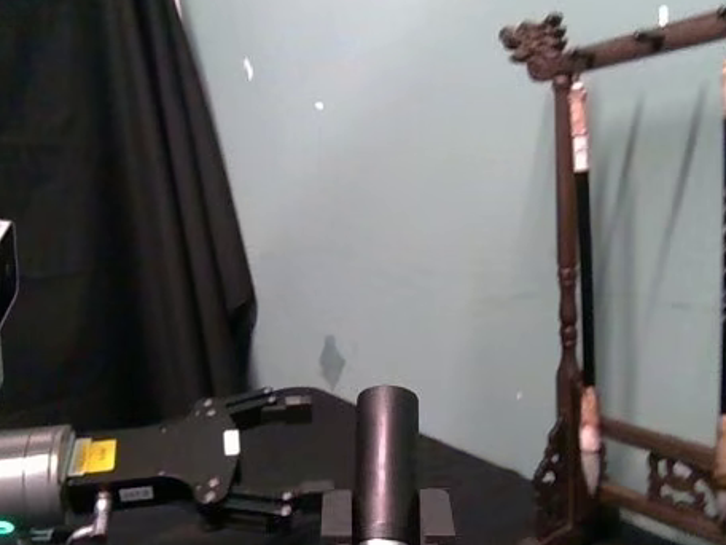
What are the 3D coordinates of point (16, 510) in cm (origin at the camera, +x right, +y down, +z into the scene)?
(-18.7, 12.8, 32.6)

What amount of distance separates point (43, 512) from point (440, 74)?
472mm

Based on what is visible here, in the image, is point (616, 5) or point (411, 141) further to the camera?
point (411, 141)

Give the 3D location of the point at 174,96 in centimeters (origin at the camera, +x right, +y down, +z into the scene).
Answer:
(-28.8, -26.7, 96.8)

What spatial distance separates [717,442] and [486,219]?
0.921 ft

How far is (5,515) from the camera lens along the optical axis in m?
0.33

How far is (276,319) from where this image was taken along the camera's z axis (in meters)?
0.96

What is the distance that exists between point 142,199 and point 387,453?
2.872 ft

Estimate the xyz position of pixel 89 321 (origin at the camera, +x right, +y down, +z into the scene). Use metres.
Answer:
(-0.406, 0.073, 0.923)

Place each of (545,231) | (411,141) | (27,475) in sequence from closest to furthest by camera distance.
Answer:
1. (27,475)
2. (545,231)
3. (411,141)

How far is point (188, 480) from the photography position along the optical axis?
0.34 m

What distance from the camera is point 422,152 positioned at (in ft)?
2.04

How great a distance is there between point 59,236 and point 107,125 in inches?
7.20

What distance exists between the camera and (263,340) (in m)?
1.01

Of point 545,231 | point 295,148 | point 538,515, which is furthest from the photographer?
point 295,148

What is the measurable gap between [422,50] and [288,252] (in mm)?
377

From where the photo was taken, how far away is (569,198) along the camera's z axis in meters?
0.38

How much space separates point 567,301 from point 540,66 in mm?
149

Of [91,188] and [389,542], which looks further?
[91,188]

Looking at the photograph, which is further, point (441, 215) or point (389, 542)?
point (441, 215)

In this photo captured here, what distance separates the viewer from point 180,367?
966 millimetres

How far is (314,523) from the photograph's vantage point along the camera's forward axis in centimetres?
50.8

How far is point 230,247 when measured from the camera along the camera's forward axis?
993mm
